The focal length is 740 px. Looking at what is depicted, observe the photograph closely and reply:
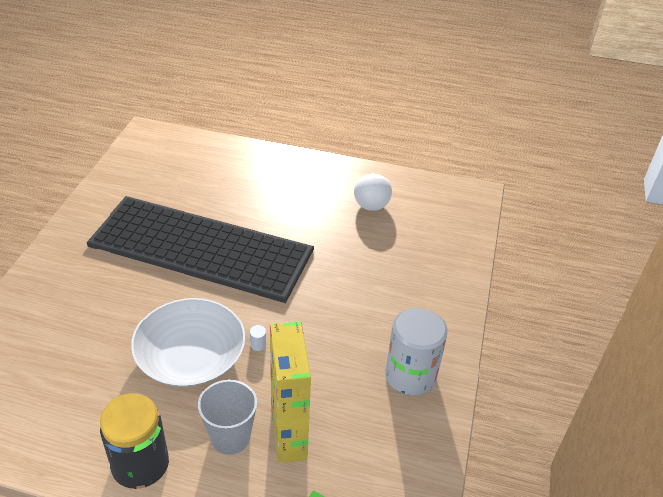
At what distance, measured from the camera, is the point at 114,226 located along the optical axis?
124.6cm

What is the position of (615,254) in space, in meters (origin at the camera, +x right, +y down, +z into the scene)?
(0.984, 0.022, 2.590)

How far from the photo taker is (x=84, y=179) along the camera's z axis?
1.356 meters

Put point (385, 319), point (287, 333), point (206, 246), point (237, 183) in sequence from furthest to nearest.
1. point (237, 183)
2. point (206, 246)
3. point (385, 319)
4. point (287, 333)

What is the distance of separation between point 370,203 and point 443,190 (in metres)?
0.169

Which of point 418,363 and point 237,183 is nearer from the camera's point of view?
point 418,363

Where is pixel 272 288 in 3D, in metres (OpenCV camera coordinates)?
(-0.093, 0.063, 1.158)

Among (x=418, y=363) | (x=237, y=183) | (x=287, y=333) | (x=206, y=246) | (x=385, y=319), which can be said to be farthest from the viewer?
(x=237, y=183)

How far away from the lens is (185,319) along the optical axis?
110.3 cm

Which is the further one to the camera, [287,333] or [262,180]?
[262,180]

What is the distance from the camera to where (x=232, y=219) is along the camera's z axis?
1.294 metres

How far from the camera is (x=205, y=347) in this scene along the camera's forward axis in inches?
42.44

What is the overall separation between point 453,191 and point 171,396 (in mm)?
656

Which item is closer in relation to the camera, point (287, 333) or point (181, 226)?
point (287, 333)

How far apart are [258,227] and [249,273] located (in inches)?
5.08

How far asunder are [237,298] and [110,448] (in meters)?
0.359

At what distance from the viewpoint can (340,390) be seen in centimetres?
104.0

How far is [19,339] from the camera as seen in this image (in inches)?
42.40

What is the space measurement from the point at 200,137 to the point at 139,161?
13.7cm

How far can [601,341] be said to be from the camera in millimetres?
2299

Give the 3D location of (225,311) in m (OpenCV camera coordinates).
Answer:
(-0.158, 0.093, 1.093)

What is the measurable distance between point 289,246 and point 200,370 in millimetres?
278

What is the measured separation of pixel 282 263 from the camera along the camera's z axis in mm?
1195
